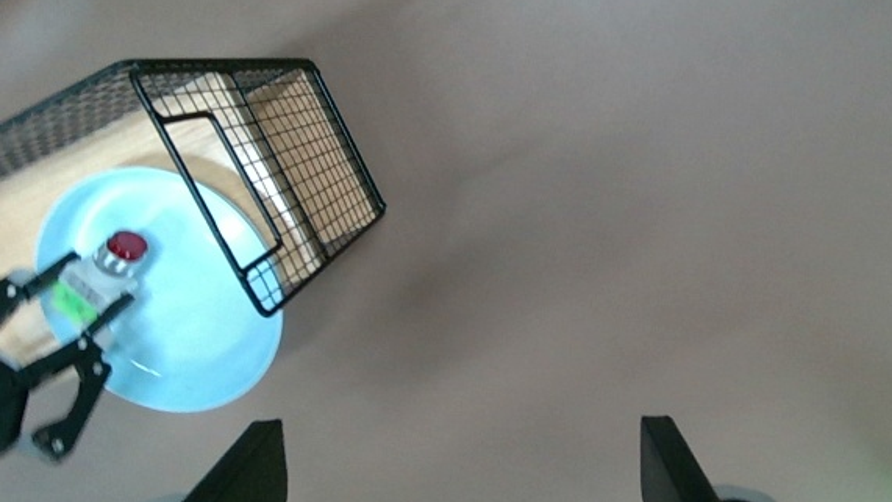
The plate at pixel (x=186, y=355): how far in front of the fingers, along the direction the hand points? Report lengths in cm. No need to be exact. The plate at pixel (x=186, y=355): 29 cm.
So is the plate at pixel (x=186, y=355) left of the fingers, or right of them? Left, I think.
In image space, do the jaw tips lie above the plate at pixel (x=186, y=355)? No.
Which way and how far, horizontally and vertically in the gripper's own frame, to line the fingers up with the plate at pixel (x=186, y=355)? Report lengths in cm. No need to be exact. Move the gripper 23 cm to the left and 9 cm down.
